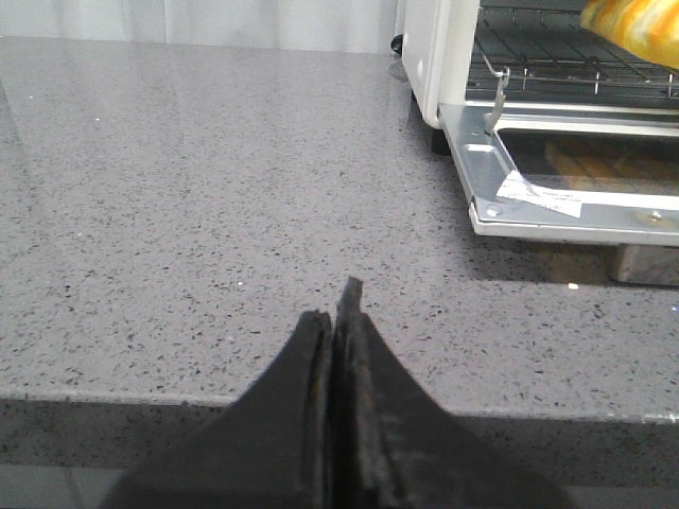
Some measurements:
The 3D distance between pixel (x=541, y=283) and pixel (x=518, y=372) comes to 2.6 in.
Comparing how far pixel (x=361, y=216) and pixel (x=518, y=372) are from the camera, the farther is pixel (x=361, y=216).
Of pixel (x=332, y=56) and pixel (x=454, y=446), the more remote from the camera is pixel (x=332, y=56).
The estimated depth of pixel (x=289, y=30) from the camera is 28.5 in.
